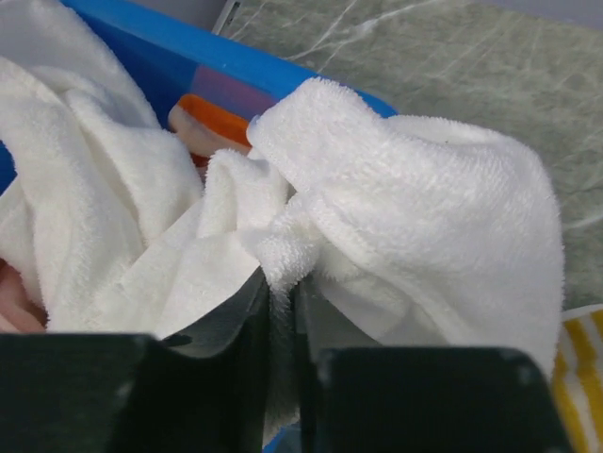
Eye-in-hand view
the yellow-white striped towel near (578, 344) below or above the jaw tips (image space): below
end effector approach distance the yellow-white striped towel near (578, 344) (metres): 0.010
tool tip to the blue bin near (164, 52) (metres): 0.172
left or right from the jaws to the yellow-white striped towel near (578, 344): right
